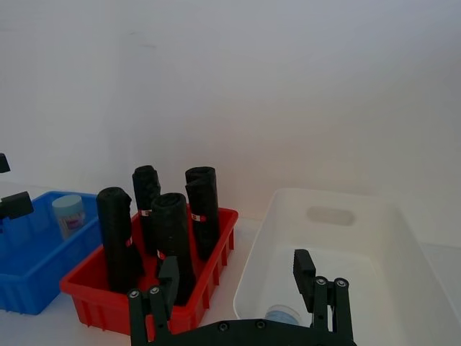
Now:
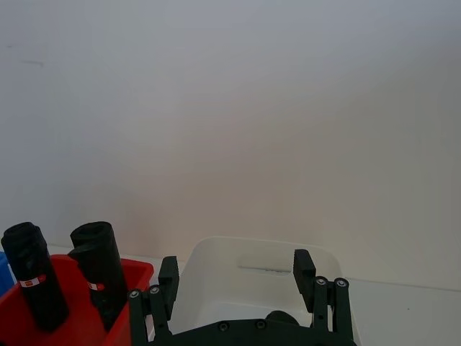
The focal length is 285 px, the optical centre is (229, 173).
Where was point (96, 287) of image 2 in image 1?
[199, 219]
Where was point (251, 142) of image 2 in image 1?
[324, 113]
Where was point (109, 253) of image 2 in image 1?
[212, 190]
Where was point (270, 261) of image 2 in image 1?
[338, 212]
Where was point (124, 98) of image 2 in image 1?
[220, 75]
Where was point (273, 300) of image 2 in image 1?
[337, 249]
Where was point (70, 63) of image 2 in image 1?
[179, 47]
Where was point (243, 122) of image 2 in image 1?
[319, 96]
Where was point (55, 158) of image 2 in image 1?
[155, 126]
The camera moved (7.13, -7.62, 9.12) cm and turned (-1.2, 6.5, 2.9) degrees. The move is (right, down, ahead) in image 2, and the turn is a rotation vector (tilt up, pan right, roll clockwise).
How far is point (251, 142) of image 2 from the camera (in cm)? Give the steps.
Match in image 1: (324, 113)
Lens distortion: small
With the camera's turn undone = (324, 113) rotated by (1.2, -6.5, -2.9) degrees = (286, 105)
Disparity in y = 105 - 142 = -37 px
Pixels from centre = 105 - 173 = -68 px
Depth = (focal length * move down - pixels from centre * move ahead) / disparity = (285 * (-7.62) - (-68) * 9.12) / (-37) = (-2171.7 - (-620.16)) / (-37) = -1551.54 / (-37) = 41.9 cm
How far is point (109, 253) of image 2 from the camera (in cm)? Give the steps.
Match in image 1: (212, 190)
Lens distortion: small
With the camera's turn undone = (212, 190) rotated by (1.2, -6.5, -2.9) degrees = (180, 186)
Disparity in x = 180 - 109 = 71 px
Pixels from centre = 180 - 229 = -49 px
Depth = (focal length * move right - pixels from centre * move ahead) / disparity = (285 * 7.13 - (-49) * 9.12) / 71 = (2032.05 - (-446.88)) / 71 = 2478.93 / 71 = 34.9 cm
